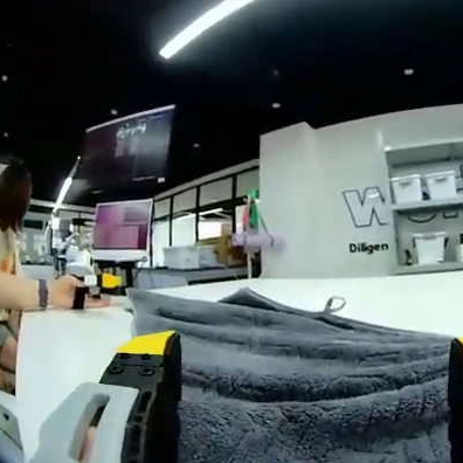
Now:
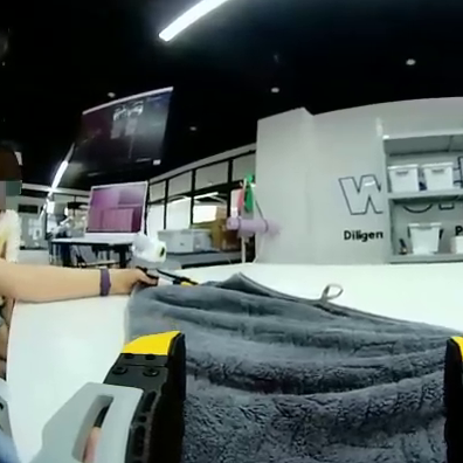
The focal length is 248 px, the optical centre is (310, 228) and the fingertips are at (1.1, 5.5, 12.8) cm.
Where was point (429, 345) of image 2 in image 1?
[432, 353]
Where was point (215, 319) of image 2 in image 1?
[222, 334]
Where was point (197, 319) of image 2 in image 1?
[203, 334]
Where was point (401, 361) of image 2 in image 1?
[404, 370]
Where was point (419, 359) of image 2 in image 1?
[421, 367]
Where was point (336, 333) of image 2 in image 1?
[340, 345]
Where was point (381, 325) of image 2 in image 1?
[385, 336]
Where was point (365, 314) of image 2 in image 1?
[369, 326]
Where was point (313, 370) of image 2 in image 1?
[318, 380]
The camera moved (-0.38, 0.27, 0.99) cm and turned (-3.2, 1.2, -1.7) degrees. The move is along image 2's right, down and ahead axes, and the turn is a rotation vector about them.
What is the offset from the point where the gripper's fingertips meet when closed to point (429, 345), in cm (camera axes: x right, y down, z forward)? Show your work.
Same point in image 1: (432, 353)
Lens distortion: too large to triangulate
Depth by eye ≈ 19.9 cm
Right of the camera ≈ 11.4 cm
Down from the camera ≈ 11.2 cm
From the fingertips = (right, down, depth) - fingertips = (11.4, 11.2, 19.9) - (1.1, 5.5, 12.8) = (10.3, 5.7, 7.1) cm
Between the fingers? no
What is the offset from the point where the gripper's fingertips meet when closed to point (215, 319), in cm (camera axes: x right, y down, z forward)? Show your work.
Same point in image 1: (222, 334)
Lens distortion: too large to triangulate
Depth by eye ≈ 28.8 cm
Right of the camera ≈ -12.2 cm
Down from the camera ≈ 11.8 cm
From the fingertips = (right, down, depth) - fingertips = (-12.2, 11.8, 28.8) - (1.1, 5.5, 12.8) = (-13.3, 6.3, 16.0) cm
Between the fingers? no
